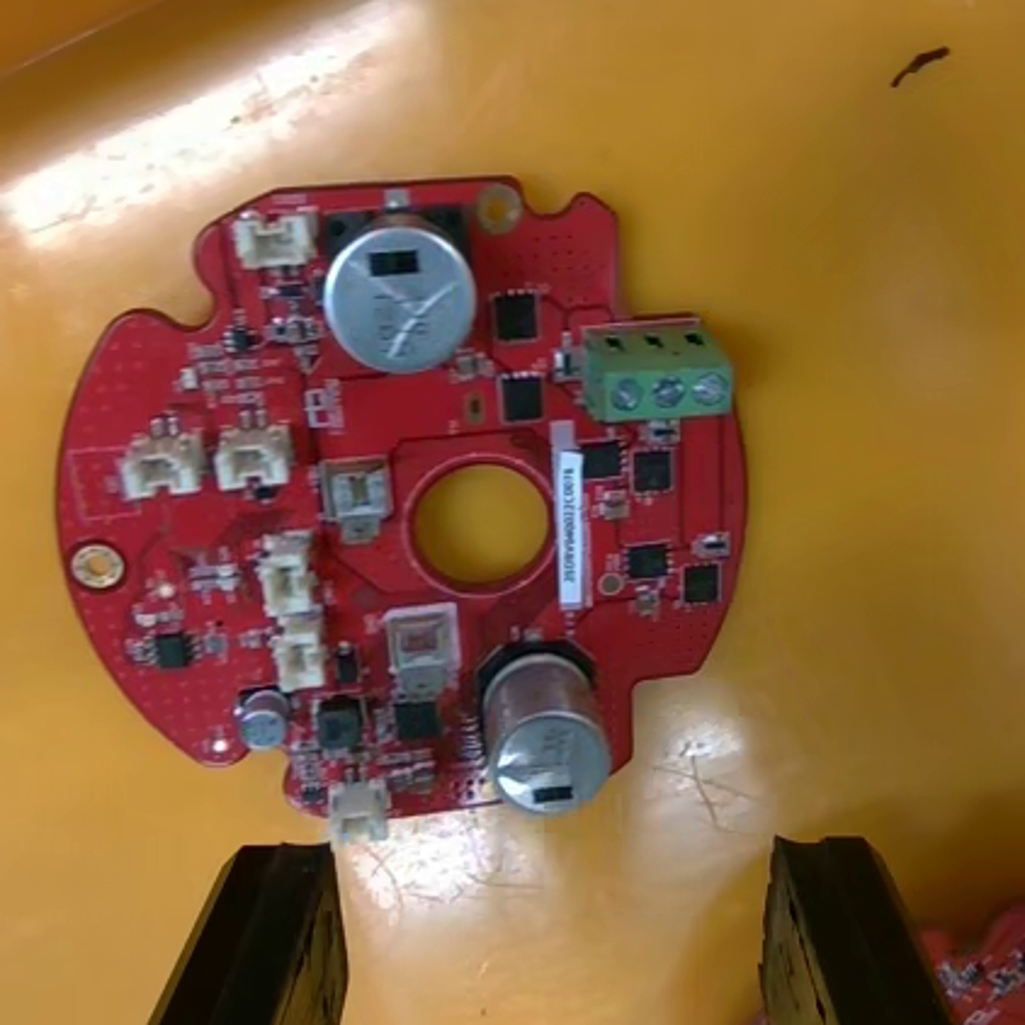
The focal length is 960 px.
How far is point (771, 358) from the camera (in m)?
0.128
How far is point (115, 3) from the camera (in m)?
0.113
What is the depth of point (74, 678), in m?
0.146
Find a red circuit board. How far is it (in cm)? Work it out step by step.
Location: (188, 581)
Opposite edges: (58, 513), (745, 484)
Span in pixels = √((745 − 58)² + (513 − 484)²) = 688 px
Real span ≈ 9.0 cm
Distance from the camera = focal length × real span ÷ span in pixels = 960 × 9.0 ÷ 688 = 12.6 cm
